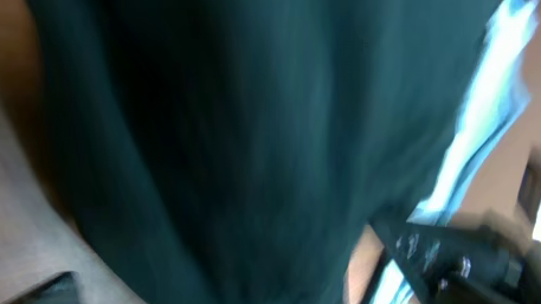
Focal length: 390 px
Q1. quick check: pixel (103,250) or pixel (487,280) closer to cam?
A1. pixel (103,250)

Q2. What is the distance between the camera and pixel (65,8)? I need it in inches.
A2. 3.6in

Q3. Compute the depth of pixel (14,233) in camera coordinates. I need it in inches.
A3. 4.1in

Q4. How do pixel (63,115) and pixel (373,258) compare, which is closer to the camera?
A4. pixel (63,115)

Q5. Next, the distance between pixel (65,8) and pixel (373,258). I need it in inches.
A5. 18.2in

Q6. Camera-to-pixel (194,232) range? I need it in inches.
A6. 5.7in

